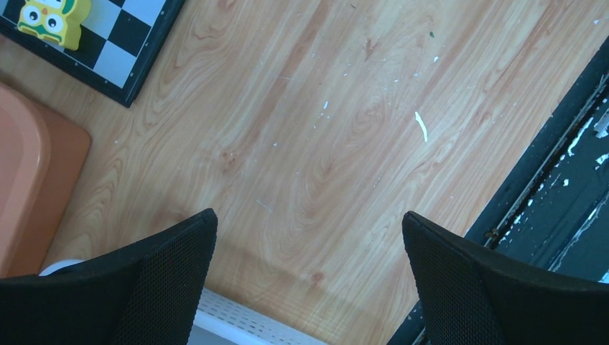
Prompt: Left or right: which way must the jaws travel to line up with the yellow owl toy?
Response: left

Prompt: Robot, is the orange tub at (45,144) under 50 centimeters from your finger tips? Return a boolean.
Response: True

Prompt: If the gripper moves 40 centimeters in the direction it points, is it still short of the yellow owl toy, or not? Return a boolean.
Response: False

